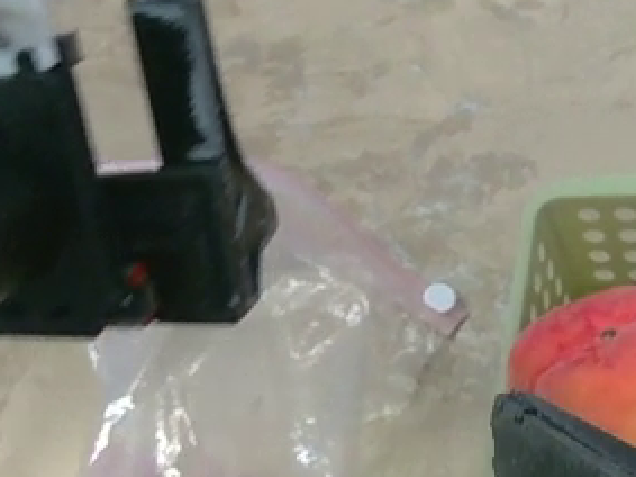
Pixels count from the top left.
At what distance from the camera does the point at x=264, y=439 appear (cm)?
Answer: 50.7 centimetres
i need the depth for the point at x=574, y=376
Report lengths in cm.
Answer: 34.1 centimetres
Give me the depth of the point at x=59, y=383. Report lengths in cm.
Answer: 57.5 centimetres
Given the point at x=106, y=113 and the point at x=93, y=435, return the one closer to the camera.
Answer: the point at x=93, y=435
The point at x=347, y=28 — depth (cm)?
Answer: 63.9 centimetres
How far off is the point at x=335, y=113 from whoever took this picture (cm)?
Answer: 60.4 centimetres
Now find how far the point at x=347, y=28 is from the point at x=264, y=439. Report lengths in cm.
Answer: 27.8 centimetres
